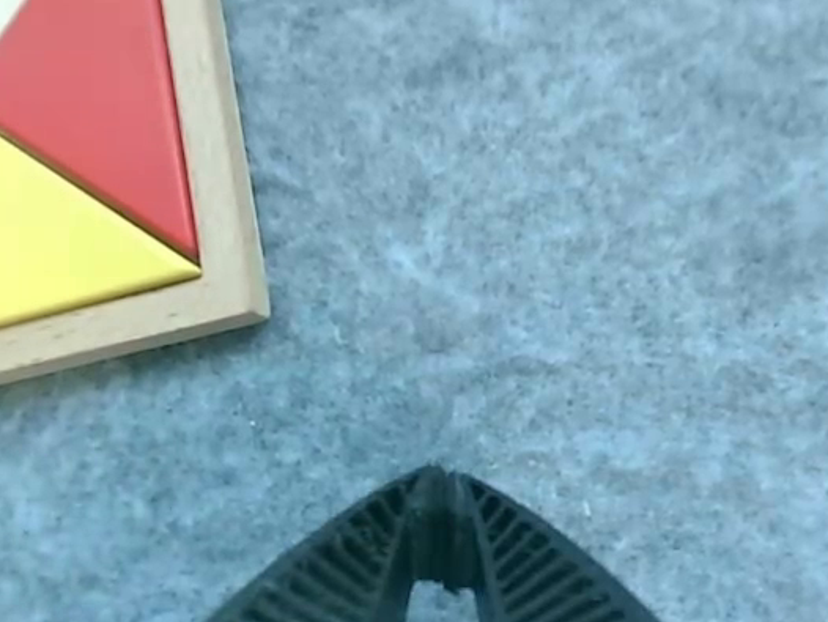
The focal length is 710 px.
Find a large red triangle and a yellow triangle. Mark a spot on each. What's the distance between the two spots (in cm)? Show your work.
Large red triangle: pixel (74, 85), depth ~ 14.7 cm
Yellow triangle: pixel (51, 251), depth ~ 14.2 cm
Offset in the image plane ~ 3.5 cm
Depth offset = 14.7 - 14.2 = 0.5 cm
Distance = sqrt(offset in the image plane**2 + depth offset**2) = sqrt(3.5**2 + 0.5**2) = 3.5 cm
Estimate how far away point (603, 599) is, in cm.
9.6
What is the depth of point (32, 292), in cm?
14.1
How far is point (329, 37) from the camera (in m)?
0.153
